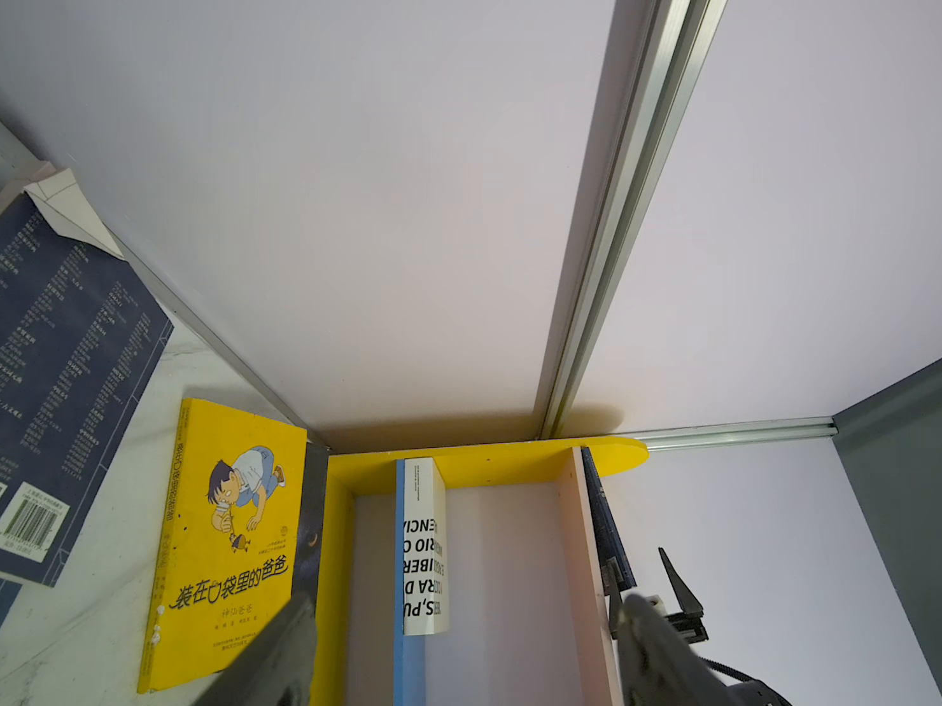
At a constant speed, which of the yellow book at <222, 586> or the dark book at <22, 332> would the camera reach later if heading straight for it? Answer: the yellow book
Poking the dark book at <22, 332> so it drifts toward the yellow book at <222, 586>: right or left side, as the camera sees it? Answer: left
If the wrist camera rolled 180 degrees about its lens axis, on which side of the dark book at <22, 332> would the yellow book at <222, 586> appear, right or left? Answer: left
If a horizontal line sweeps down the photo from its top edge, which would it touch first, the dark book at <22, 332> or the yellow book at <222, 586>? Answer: the dark book
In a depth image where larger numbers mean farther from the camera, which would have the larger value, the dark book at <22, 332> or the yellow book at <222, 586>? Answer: the yellow book
